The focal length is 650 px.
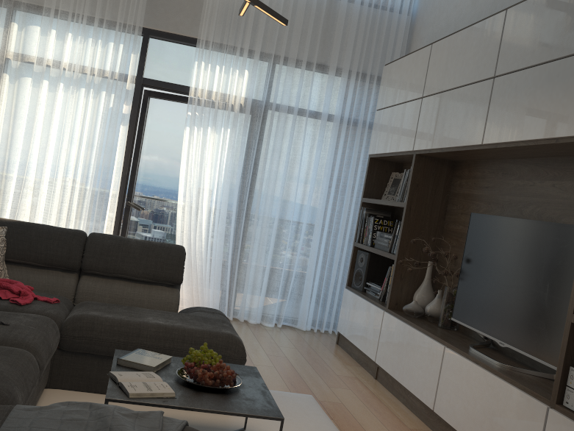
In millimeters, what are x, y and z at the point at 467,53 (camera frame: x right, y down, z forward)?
(1136, -1025, 4186)

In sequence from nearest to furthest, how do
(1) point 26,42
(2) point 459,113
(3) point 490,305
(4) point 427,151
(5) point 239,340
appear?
1. (5) point 239,340
2. (3) point 490,305
3. (2) point 459,113
4. (4) point 427,151
5. (1) point 26,42

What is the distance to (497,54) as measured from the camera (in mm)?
3799

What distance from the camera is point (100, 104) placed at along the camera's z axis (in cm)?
570

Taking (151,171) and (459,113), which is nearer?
(459,113)

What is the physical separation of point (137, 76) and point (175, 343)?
10.4 feet

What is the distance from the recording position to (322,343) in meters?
5.74

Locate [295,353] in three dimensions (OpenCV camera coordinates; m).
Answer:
(0.07, 1.09, 5.17)

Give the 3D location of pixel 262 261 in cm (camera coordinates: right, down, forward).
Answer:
(-23, 42, 592)

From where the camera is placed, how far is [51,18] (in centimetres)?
546

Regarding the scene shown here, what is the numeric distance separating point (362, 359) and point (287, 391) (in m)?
1.19

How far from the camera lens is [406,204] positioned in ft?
15.7

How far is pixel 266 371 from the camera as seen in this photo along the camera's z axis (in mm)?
4500

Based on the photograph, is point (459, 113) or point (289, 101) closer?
point (459, 113)

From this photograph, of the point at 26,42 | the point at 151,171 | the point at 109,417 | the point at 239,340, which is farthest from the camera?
the point at 151,171

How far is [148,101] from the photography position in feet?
20.0

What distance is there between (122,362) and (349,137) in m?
3.71

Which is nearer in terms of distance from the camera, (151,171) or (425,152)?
(425,152)

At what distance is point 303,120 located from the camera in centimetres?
596

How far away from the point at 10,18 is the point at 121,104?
115 centimetres

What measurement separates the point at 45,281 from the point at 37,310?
62cm

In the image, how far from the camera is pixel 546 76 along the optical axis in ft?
10.8

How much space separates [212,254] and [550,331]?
3188 mm
